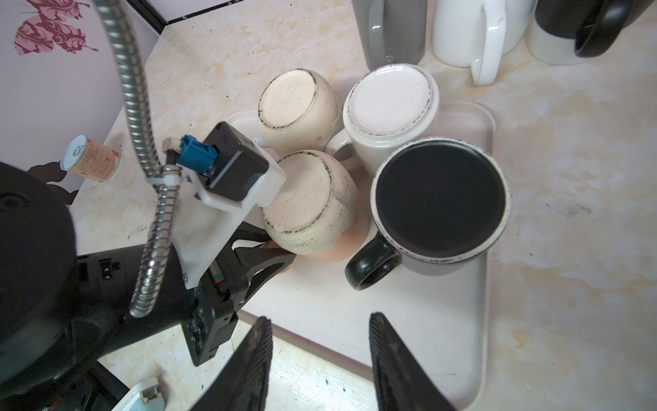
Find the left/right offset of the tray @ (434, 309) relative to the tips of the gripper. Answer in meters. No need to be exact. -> Right by 0.11 meters
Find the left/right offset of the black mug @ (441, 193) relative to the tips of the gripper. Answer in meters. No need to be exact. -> Right by 0.08 meters
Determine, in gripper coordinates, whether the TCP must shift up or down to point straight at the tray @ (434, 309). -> Down
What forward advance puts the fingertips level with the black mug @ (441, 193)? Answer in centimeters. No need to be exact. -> 7 centimeters
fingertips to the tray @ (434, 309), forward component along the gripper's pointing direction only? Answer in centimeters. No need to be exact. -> 8 centimeters
